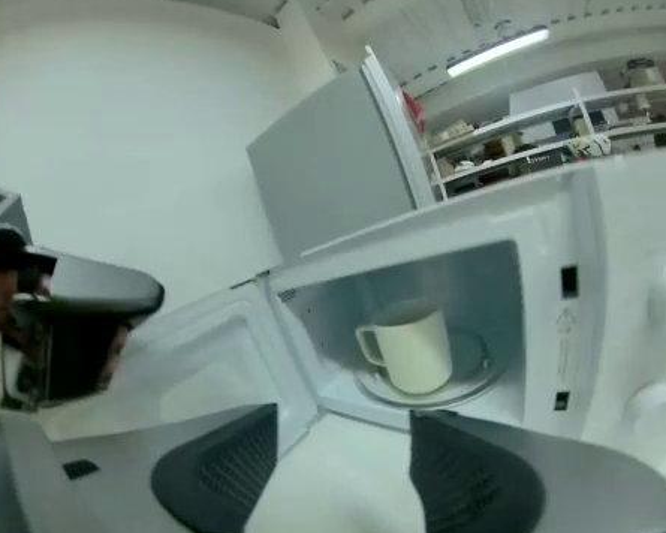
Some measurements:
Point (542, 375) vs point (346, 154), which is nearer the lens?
point (542, 375)

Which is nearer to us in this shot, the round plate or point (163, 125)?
the round plate

